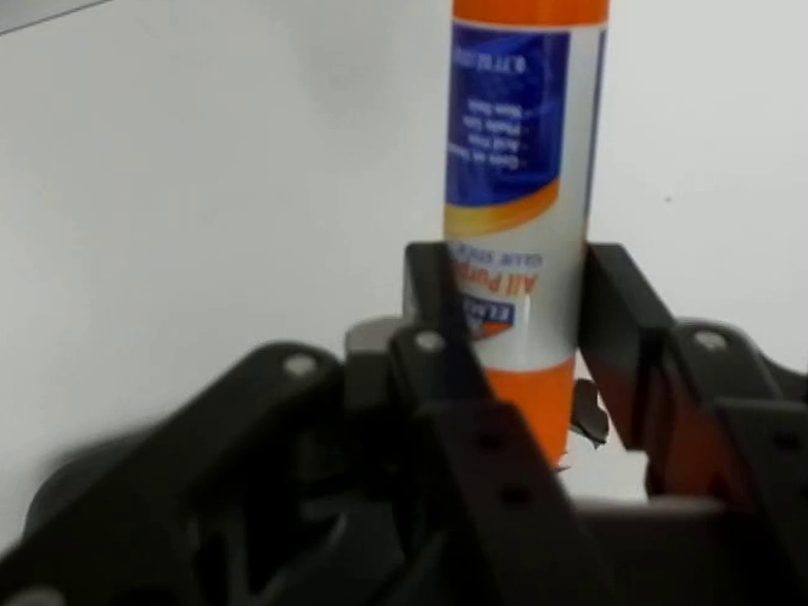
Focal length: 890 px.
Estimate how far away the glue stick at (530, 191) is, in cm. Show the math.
Real size: about 2.5 cm
Edges: (444, 187), (590, 194)
Size in pixels = sqrt((590 - 444)^2 + (194 - 187)^2) = 146 px
Distance from the camera = focal length * real size / size in pixels = 890 * 2.5 / 146 = 15.2 cm
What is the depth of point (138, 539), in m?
0.09
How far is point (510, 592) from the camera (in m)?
0.07
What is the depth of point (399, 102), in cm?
29.7
